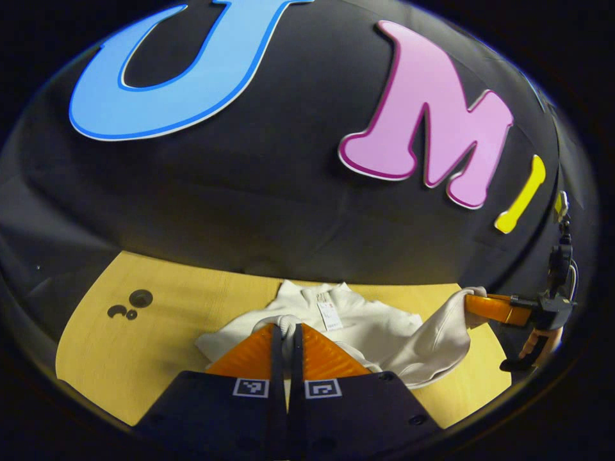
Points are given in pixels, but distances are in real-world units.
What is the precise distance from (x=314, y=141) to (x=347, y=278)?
0.369 metres

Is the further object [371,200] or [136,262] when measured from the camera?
[136,262]

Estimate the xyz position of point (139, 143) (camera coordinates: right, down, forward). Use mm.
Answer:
(-216, -134, 179)

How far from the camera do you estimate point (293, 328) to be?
12.1 centimetres

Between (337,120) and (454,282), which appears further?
(454,282)

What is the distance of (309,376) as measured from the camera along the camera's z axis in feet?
0.224

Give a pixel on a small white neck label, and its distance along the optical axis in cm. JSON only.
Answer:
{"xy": [330, 315], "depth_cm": 41.7}

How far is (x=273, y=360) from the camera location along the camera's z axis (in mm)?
81

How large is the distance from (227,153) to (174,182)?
0.094 m

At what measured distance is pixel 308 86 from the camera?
0.579 ft

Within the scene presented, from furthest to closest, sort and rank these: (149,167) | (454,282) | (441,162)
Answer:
(454,282) > (441,162) > (149,167)

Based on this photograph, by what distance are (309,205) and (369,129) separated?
14.9 centimetres

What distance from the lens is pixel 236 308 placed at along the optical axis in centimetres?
37.1

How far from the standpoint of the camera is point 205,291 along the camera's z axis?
378 millimetres

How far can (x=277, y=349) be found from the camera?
0.091m

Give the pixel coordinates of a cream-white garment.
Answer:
(374, 333)

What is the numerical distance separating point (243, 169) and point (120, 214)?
0.856ft

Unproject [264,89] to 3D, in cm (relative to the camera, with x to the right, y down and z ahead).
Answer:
(-4.2, -17.7, 17.2)

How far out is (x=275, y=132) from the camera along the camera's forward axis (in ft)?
0.697
